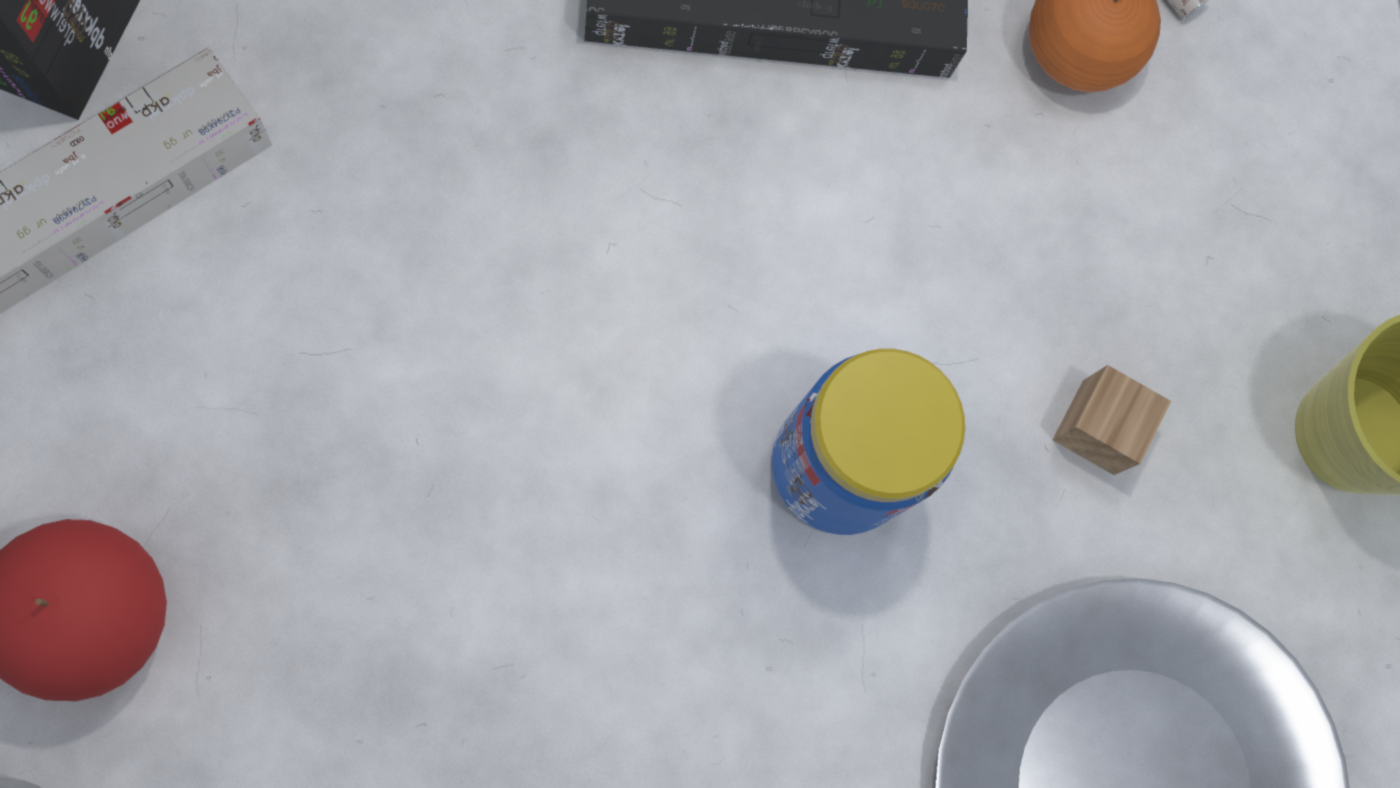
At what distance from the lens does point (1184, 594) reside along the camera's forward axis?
758mm

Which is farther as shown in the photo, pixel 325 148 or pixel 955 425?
pixel 325 148

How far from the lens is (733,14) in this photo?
77.8cm

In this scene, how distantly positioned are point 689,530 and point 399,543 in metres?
0.139

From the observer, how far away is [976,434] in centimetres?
78.2

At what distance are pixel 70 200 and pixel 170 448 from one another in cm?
12.4

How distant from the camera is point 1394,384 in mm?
797

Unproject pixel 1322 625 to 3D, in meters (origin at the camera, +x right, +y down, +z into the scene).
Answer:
(0.311, 0.116, 0.779)

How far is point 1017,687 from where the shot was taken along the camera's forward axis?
746mm

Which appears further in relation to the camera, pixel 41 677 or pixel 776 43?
pixel 776 43

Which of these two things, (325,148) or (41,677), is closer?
(41,677)

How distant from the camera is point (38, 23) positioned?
690 millimetres

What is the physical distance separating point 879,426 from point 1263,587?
0.831 feet

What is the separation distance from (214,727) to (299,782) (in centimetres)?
4.7

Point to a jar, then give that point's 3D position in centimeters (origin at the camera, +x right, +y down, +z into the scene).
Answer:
[868, 441], at (7.1, 2.0, 65.7)

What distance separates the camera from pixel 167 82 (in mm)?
739

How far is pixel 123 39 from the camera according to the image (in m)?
0.779

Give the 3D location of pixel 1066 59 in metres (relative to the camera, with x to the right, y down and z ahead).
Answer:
(0.184, -0.168, 0.784)
